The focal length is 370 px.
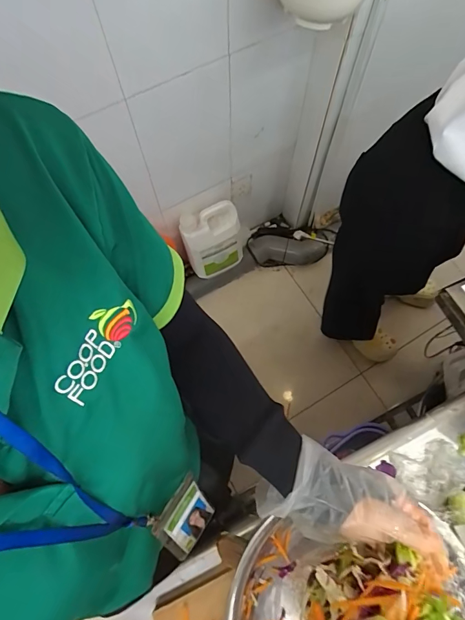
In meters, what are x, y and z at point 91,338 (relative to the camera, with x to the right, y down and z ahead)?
(-0.095, 0.019, 0.250)

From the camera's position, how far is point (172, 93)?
92.6 cm

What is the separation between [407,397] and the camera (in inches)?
50.00

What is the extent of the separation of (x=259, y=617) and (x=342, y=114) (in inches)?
49.80

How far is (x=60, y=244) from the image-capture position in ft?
0.733

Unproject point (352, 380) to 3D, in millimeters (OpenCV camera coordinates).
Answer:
(447, 262, 1380)

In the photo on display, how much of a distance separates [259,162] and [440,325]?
890 mm

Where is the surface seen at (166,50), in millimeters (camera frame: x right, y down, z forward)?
(-151, -591, 847)

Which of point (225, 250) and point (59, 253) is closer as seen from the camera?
point (59, 253)

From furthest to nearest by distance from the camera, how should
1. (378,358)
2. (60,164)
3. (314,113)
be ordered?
(378,358)
(314,113)
(60,164)

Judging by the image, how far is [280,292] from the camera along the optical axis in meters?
1.539

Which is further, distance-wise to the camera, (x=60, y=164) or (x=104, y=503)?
(x=104, y=503)

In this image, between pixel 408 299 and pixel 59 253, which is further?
pixel 408 299

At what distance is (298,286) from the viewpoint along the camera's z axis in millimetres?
1552

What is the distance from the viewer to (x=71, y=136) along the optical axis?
22.9 cm

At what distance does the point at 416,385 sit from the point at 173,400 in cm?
124.5

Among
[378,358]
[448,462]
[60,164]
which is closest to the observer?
[60,164]

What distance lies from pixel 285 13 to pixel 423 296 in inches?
43.00

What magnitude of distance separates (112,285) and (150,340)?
0.186 ft

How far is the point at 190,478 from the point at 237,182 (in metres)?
1.098

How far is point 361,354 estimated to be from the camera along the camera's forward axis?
140.1 centimetres

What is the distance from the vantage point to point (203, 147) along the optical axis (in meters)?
1.062

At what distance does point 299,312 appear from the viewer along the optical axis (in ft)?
4.957
